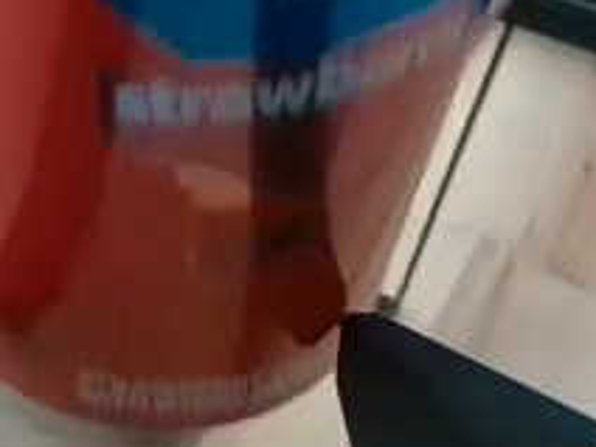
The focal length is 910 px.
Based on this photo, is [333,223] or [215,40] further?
[333,223]

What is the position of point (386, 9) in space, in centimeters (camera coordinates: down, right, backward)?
(-1.7, 0.7, -7.6)

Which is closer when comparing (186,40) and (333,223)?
(186,40)

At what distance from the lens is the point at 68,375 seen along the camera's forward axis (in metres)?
0.101

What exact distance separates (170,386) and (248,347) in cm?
1.0

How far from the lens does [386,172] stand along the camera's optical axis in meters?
0.093

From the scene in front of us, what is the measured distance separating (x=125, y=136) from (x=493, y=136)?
1.157 ft

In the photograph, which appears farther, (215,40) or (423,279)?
(423,279)

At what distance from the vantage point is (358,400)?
10.5 centimetres

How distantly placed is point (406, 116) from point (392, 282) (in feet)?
0.863

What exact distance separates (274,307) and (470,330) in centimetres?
24.8

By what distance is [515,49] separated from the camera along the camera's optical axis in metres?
0.463

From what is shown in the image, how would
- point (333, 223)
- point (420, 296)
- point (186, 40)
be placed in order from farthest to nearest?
point (420, 296) > point (333, 223) > point (186, 40)

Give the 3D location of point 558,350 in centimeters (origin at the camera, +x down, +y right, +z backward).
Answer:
(4.3, 8.4, -34.0)

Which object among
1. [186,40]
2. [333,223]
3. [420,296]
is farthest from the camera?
[420,296]

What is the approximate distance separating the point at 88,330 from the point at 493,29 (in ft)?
1.340

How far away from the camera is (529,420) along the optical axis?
0.083m

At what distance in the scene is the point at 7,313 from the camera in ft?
0.319

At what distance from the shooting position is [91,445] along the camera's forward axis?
118 millimetres

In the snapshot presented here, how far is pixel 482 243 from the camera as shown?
0.370 m

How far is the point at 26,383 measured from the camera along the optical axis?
0.104 metres

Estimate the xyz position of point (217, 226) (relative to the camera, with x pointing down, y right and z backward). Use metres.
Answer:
(0.000, -0.008, -0.087)
